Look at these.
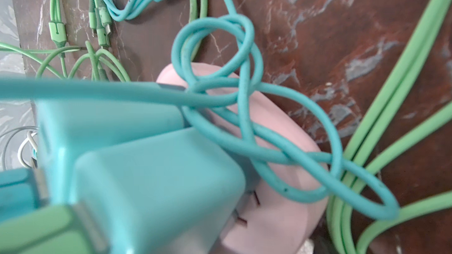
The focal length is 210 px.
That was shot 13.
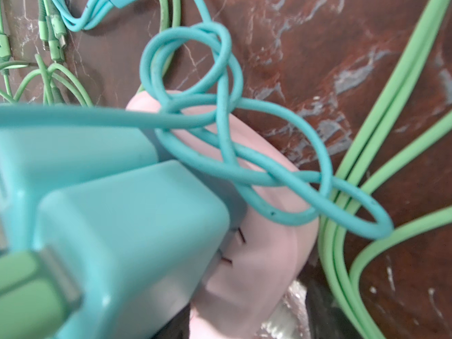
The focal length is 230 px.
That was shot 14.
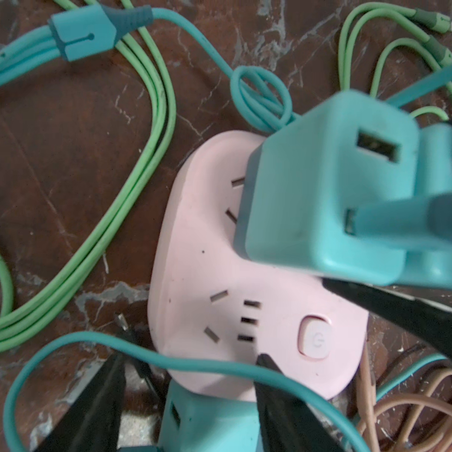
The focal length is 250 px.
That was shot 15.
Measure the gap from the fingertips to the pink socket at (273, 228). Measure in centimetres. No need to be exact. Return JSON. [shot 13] {"result_cm": 2}
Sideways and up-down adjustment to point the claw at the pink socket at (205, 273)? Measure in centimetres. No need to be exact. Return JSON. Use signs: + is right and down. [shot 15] {"right_cm": 1, "down_cm": -3}
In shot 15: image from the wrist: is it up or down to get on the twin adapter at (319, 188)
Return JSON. {"result": "up"}
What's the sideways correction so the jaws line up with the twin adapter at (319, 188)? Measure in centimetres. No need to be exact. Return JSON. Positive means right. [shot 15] {"right_cm": 3}
